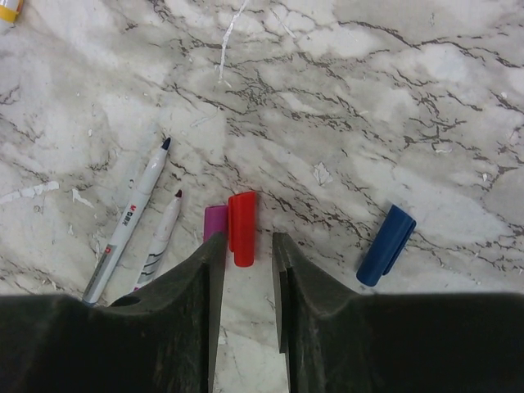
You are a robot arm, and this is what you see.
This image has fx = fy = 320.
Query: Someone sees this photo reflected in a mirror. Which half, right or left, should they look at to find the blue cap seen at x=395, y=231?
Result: Left.
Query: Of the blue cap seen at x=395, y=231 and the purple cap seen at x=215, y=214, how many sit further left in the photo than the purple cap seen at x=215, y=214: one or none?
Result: None.
